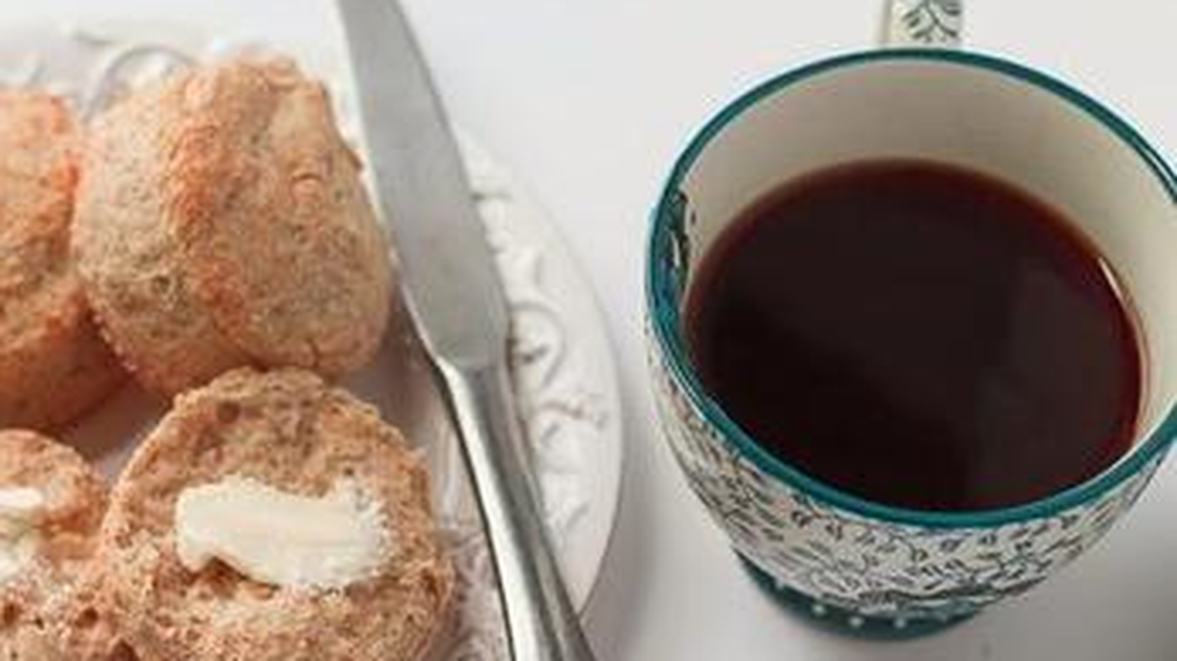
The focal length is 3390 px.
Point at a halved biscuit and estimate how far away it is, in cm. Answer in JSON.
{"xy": [259, 618], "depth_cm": 56.5}
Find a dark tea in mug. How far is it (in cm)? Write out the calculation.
Pixel: (917, 337)
Edges: (693, 283), (1141, 394)
Size in the image = sqrt((1141 - 693)^2 + (394 - 283)^2) = 462 px
Real size ≈ 7.7 cm
Depth = focal length * real size / size in the image = 3390 * 7.7 / 462 = 56.5 cm
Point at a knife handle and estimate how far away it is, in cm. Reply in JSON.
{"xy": [544, 625], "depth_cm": 57.1}
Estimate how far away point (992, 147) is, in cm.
57.7
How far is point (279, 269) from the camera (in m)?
0.587
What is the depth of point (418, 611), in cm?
57.2
